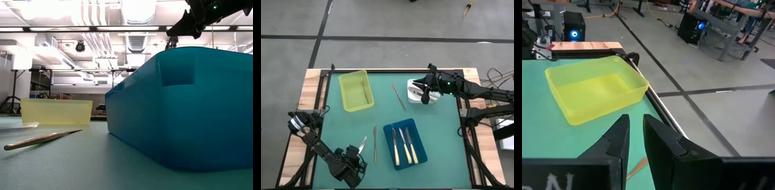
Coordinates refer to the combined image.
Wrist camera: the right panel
To reach the yellow tray @ (595, 92), the hand has to go left.
Measured along the approach axis, the fingertips are short of the yellow tray @ (595, 92) by 0.413 m.
